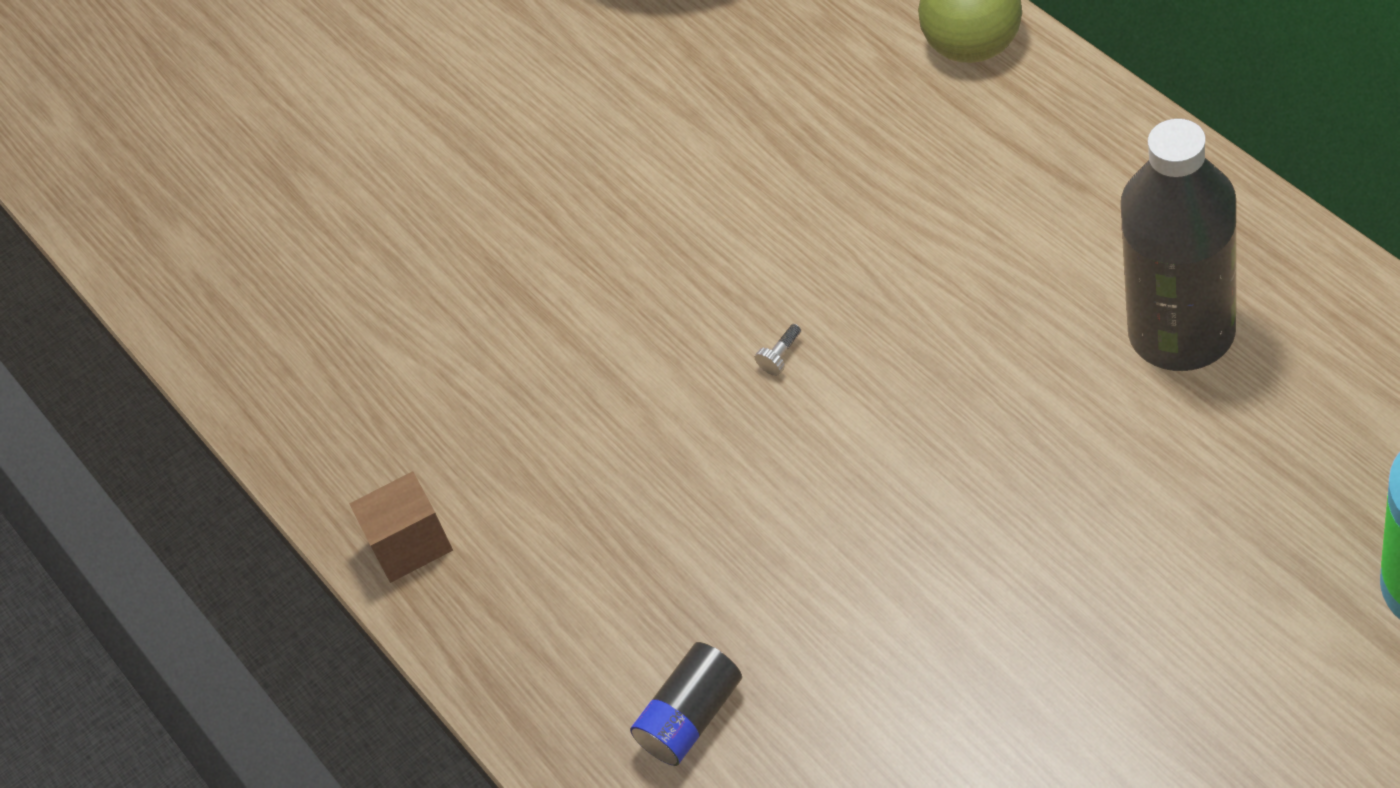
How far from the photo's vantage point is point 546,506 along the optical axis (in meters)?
1.438

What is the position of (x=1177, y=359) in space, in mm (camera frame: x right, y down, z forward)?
(278, -20, 1407)

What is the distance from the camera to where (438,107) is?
1651 millimetres

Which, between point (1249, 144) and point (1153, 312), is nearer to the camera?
point (1153, 312)

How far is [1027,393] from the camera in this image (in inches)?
56.10

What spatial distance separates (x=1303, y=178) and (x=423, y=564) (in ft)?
3.284

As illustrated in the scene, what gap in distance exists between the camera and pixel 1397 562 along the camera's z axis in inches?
49.54

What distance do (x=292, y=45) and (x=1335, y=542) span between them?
81.3 centimetres

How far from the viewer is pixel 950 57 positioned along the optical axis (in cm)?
156.9

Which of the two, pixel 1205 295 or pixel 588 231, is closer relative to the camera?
pixel 1205 295

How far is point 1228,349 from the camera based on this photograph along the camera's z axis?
1.418 m

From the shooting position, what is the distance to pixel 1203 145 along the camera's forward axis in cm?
129.5

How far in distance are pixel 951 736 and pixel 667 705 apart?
0.154 meters

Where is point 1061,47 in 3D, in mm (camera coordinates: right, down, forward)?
(237, -227, 1583)

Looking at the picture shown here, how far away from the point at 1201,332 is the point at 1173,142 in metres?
0.136

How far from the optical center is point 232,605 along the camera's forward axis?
7.193 feet

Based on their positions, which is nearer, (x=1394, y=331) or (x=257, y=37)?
(x=1394, y=331)
